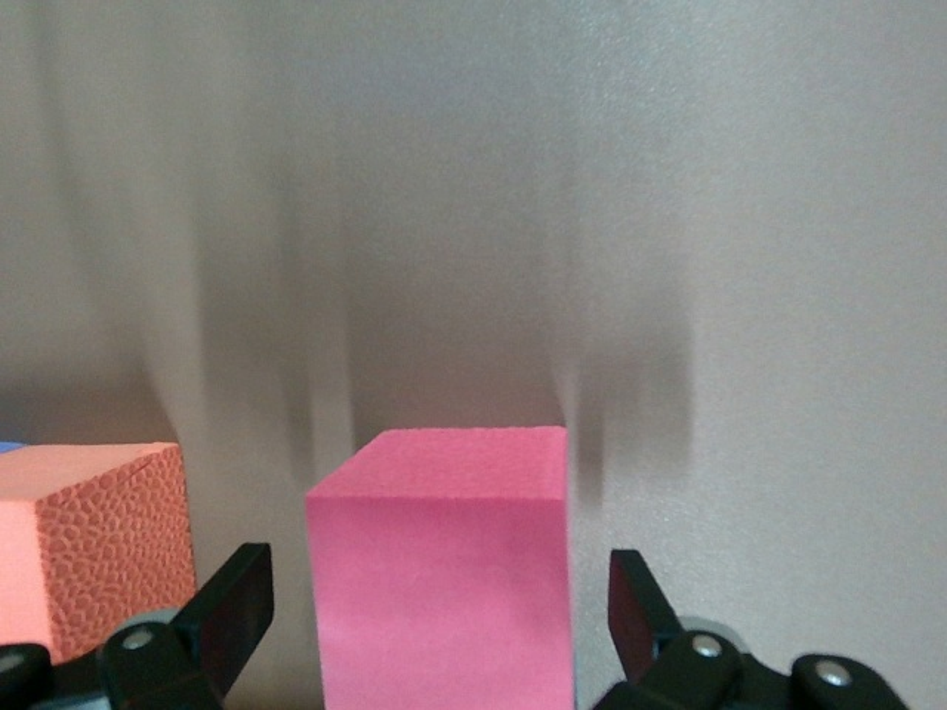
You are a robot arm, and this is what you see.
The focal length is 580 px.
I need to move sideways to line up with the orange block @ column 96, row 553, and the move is 99 mm left.
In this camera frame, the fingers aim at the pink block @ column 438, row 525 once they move up.
